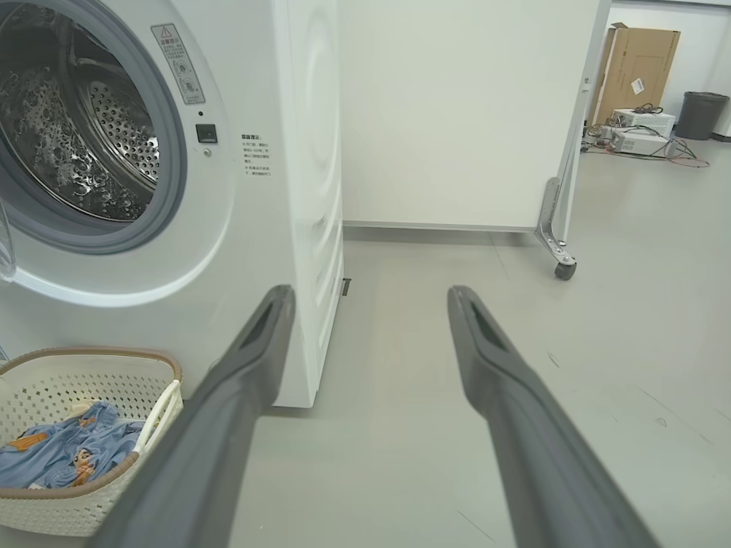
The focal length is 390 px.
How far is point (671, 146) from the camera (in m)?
2.153
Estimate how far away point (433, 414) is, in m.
0.706
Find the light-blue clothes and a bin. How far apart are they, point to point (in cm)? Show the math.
Light-blue clothes: pixel (61, 453), depth: about 53.9 cm
Bin: pixel (701, 113), depth: about 245.4 cm
Difference across the image: about 297.8 cm
Depth difference = 245.4 - 53.9 = 191.5 cm
Total distance = sqrt(difference across the image^2 + depth difference^2) = sqrt(297.8^2 + 191.5^2) = 354.1 cm
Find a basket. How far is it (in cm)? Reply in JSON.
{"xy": [31, 512], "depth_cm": 45.6}
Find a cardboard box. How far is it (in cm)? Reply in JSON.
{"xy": [633, 63], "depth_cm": 255.6}
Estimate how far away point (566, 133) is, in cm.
103.0
